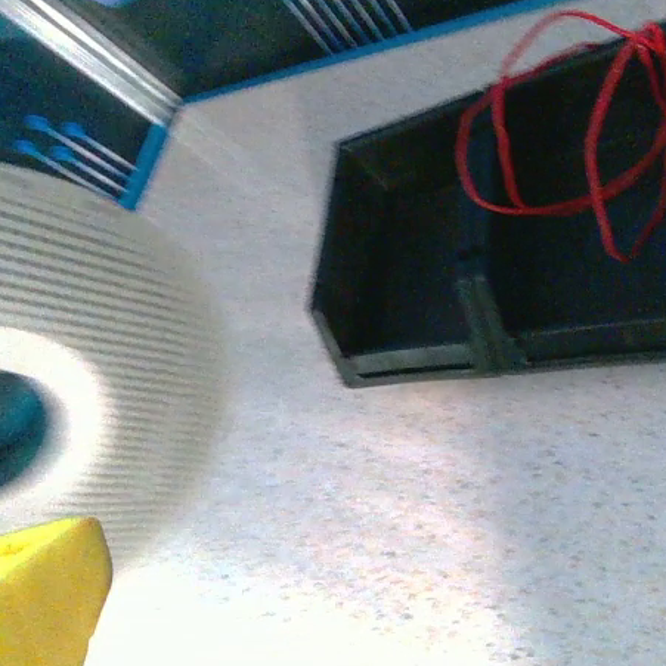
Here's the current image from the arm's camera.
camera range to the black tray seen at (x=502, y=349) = 0.337 m
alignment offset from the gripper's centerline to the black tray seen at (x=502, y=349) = 0.065 m right, 0.086 m down
